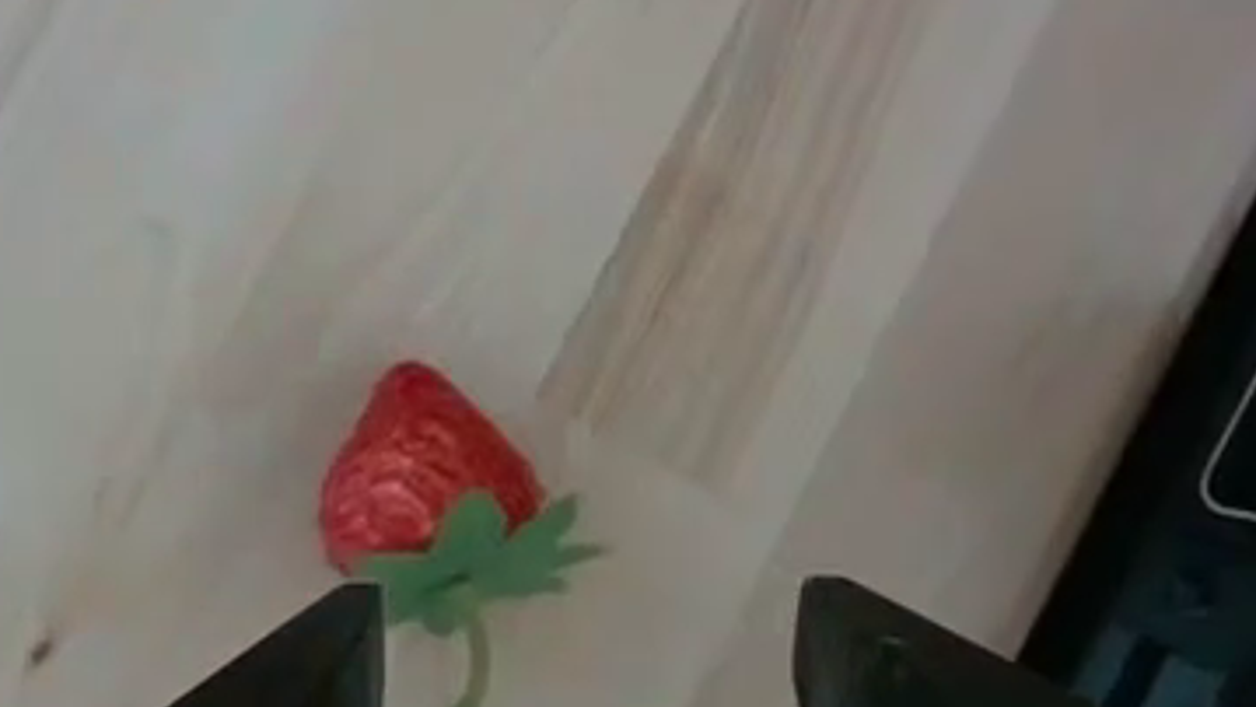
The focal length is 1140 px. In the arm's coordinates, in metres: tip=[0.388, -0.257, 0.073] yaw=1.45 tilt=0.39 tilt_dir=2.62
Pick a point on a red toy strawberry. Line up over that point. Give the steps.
Red toy strawberry: at (439, 526)
Spot straight below the gripper: (493, 587)
Gap right in the picture ≈ -0.007 m
Gap up in the picture ≈ 0.008 m
Picture right, in the arm's axes = (cos(yaw), sin(yaw)) = (cos(1.45), sin(1.45)) = (0.121, 0.993)
Picture up, in the arm's axes = (-sin(yaw), cos(yaw)) = (-0.993, 0.121)
Move = gap right × picture right + gap up × picture up = -0.007 × (0.121, 0.993) + 0.008 × (-0.993, 0.121) = (-0.009, -0.006) m
Target = tip + move = (0.388, -0.257) + (-0.009, -0.006) = (0.379, -0.263) m
Distance to move = √((-0.009)² + (-0.006)²) = 0.011 m
Already lined up (within 0.02 m)? 0.011 < 0.02, so yes
